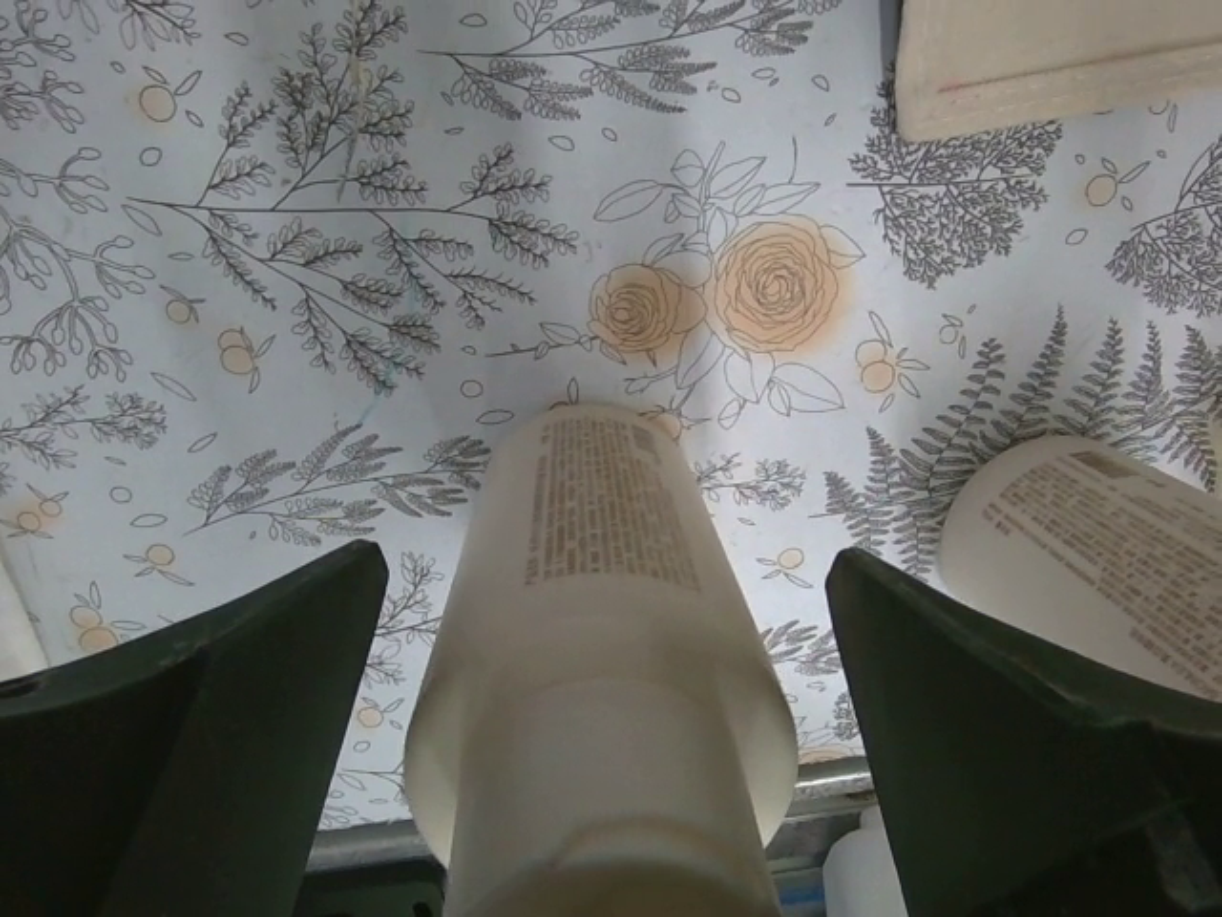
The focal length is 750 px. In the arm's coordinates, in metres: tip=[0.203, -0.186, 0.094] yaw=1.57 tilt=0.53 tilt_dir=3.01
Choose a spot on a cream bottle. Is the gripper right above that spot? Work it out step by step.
Cream bottle: pixel (602, 728)
Going straight down, the gripper lands at: (597, 561)
Error right in the image: about -0.002 m
Error up in the image: about -0.003 m
Image right, in the arm's axes = (cos(yaw), sin(yaw)) = (cos(1.57), sin(1.57)) = (0.001, 1.000)
Image up, in the arm's axes = (-sin(yaw), cos(yaw)) = (-1.000, 0.001)
Move = error right * image right + error up * image up = -0.002 * (0.001, 1.000) + (-0.003) * (-1.000, 0.001) = (0.003, -0.002) m
Goal = tip + move = (0.203, -0.186) + (0.003, -0.002) = (0.206, -0.188) m
Distance to move = sqrt(0.003^2 + (-0.002)^2) = 0.004 m
Lined up (within 0.02 m)? 0.004 < 0.02, so yes
